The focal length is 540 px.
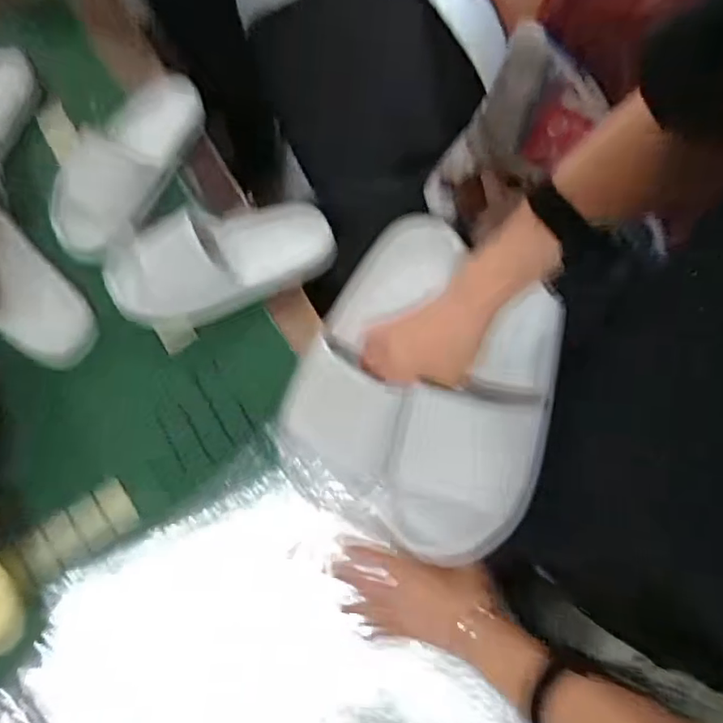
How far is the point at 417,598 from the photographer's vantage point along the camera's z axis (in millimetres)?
493

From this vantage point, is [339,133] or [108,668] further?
[339,133]

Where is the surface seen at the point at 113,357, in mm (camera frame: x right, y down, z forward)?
(-301, -5, 661)

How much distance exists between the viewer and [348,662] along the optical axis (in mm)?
532

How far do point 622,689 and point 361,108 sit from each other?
128.7cm

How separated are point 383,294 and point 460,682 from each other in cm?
37.9

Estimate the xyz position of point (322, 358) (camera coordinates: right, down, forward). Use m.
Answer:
(-0.034, -0.002, 0.478)

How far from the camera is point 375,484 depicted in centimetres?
46.5

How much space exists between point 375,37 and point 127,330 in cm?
94.0

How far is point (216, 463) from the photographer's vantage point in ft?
1.92

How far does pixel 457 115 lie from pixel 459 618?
1234 millimetres

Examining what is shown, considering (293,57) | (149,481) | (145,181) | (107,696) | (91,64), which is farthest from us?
(293,57)

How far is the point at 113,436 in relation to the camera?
0.63 meters

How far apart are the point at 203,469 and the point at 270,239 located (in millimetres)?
280

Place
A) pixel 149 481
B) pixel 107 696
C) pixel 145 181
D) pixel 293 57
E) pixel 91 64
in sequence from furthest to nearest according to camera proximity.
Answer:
pixel 293 57, pixel 91 64, pixel 145 181, pixel 149 481, pixel 107 696

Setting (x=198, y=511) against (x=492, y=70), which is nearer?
(x=198, y=511)

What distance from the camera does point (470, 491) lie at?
451 mm

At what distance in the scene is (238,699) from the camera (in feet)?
1.73

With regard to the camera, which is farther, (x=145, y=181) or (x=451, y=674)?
(x=145, y=181)

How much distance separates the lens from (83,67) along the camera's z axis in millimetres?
804

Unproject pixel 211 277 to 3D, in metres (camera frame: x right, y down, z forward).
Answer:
(-0.174, -0.098, 0.635)

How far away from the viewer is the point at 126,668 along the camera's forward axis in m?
0.52

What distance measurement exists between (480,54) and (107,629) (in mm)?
1336
